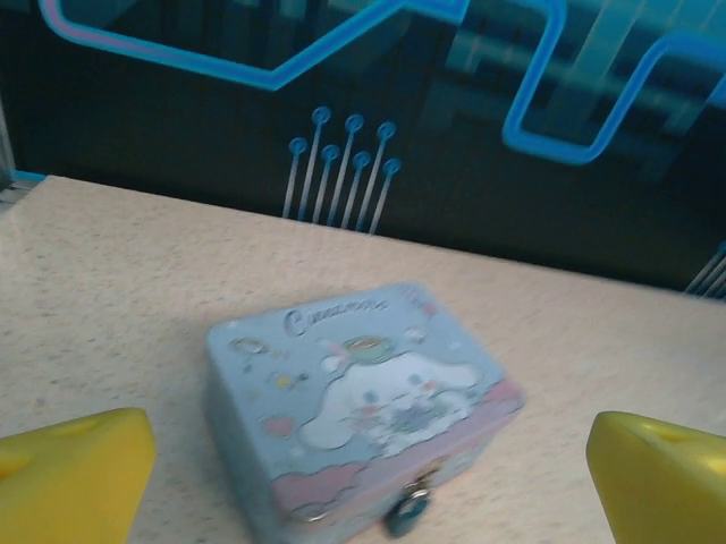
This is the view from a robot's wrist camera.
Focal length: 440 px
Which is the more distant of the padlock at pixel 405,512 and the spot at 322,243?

The spot at 322,243

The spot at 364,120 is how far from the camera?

48.7 centimeters

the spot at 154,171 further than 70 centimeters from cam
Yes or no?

No

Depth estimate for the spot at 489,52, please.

45.5 centimeters

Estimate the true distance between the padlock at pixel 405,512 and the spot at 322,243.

31.6 centimeters

